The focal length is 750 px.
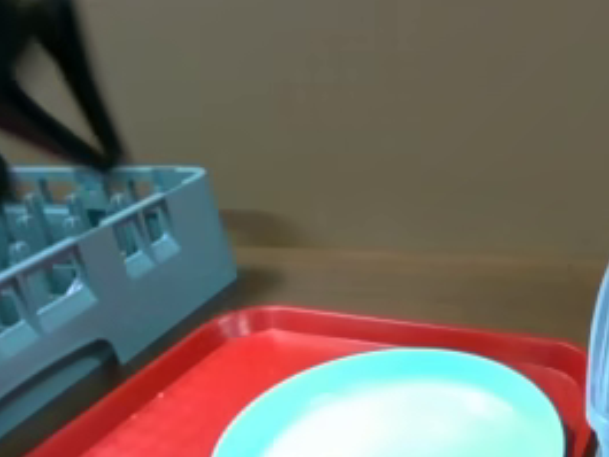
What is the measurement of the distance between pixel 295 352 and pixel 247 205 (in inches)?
9.33

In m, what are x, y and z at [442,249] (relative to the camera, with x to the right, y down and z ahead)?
(0.123, 0.018, 0.653)

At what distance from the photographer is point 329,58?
634 millimetres

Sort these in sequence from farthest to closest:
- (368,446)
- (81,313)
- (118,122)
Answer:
(118,122) > (81,313) > (368,446)

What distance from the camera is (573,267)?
1.886 feet

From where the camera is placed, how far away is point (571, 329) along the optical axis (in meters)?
0.49

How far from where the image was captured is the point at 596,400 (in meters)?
0.26

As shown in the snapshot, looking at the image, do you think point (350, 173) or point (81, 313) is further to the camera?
point (350, 173)

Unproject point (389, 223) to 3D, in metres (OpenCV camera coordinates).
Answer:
(0.077, -0.004, 0.668)

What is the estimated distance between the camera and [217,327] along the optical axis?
562mm

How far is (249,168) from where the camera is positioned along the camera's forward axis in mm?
716

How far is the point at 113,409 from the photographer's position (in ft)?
1.59

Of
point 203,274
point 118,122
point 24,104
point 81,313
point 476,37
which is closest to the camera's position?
point 24,104

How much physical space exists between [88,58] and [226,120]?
395 millimetres

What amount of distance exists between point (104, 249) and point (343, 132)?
0.752 ft

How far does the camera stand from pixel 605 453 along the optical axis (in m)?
0.24

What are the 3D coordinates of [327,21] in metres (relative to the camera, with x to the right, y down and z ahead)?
(0.021, -0.168, 0.623)

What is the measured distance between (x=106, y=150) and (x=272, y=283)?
0.35m

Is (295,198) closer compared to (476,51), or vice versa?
(476,51)

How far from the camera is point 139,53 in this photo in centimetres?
72.4

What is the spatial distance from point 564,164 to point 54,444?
411mm

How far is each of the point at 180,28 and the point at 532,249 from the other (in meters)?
0.36

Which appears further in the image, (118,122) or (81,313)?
(118,122)
